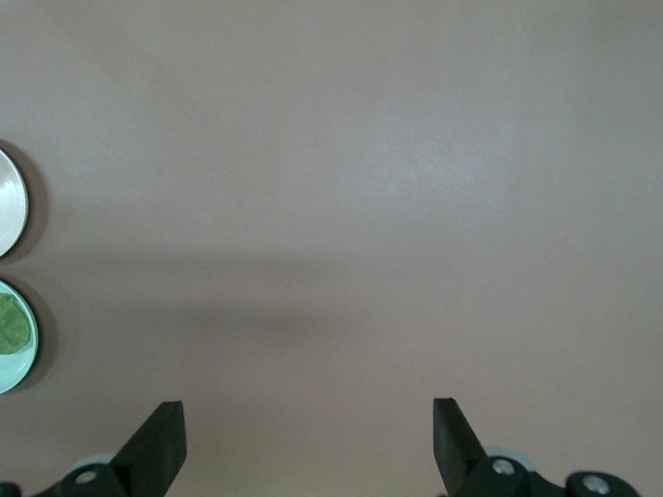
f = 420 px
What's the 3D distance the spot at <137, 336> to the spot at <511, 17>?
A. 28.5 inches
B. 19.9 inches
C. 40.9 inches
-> A. 28.5 inches
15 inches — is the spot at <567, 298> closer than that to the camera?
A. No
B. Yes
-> A. No
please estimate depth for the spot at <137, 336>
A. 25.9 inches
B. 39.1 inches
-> A. 25.9 inches
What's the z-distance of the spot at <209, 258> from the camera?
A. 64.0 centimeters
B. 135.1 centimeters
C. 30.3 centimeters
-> A. 64.0 centimeters
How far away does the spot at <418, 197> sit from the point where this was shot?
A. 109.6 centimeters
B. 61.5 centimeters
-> B. 61.5 centimeters
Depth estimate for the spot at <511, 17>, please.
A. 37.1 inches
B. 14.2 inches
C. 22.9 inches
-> C. 22.9 inches
